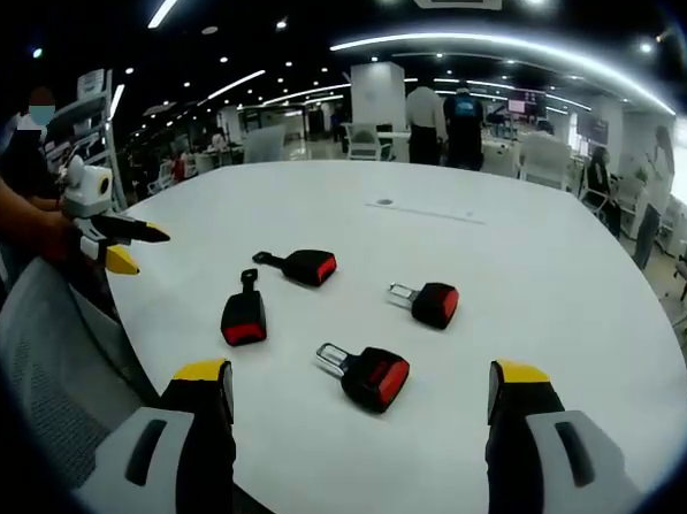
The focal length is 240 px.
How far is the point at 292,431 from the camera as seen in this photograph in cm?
17.2

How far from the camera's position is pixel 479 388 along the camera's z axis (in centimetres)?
18.8

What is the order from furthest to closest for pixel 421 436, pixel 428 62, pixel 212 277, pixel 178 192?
pixel 428 62
pixel 178 192
pixel 212 277
pixel 421 436

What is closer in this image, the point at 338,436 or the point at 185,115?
the point at 338,436

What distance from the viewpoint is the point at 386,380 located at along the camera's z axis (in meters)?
0.184

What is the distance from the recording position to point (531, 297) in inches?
11.20

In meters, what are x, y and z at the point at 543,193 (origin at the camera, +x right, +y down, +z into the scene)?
(0.858, -0.277, 0.762)

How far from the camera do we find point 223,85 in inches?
176.70

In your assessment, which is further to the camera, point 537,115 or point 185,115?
point 185,115

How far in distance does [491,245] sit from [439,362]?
0.309m

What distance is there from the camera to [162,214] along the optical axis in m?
0.871

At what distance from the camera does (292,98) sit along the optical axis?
5.347 meters

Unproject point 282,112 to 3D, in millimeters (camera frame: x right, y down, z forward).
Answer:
(-1638, -3830, 5500)

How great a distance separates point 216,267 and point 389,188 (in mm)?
598

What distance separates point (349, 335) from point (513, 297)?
0.804 ft

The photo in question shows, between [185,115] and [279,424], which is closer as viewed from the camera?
[279,424]

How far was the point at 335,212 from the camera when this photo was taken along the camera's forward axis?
2.025ft

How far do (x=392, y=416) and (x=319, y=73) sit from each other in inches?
261.68

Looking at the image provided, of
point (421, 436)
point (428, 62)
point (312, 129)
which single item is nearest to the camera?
point (421, 436)

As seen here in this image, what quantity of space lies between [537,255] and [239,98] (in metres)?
6.977

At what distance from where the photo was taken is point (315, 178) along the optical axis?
38.28 inches

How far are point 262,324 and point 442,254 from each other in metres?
0.314

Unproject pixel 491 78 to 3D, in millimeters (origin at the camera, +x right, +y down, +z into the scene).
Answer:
(3495, -4299, 3826)
